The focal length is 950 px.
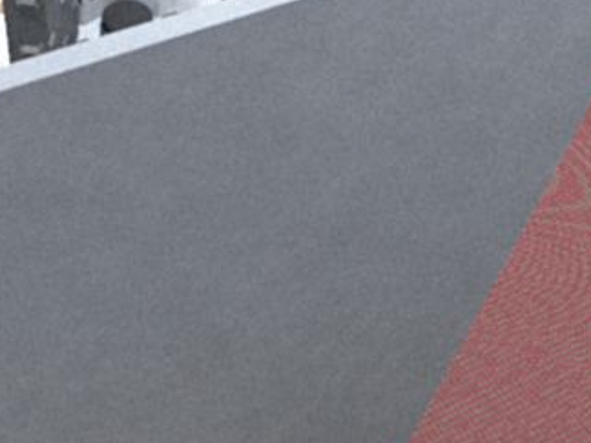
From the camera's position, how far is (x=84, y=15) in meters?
1.405

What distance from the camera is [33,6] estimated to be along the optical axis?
1.089m

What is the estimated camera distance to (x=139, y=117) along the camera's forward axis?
2.194ft

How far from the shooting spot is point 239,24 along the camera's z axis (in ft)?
2.132

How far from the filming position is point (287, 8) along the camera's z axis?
664 mm

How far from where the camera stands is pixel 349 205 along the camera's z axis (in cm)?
94.6
